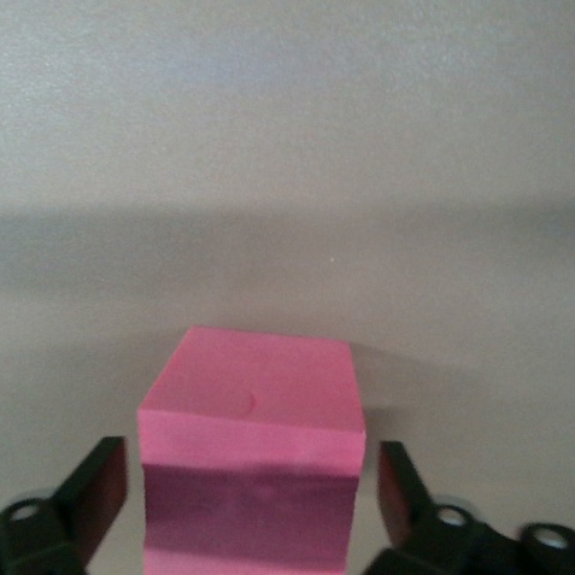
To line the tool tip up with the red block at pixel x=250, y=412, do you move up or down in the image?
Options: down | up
up
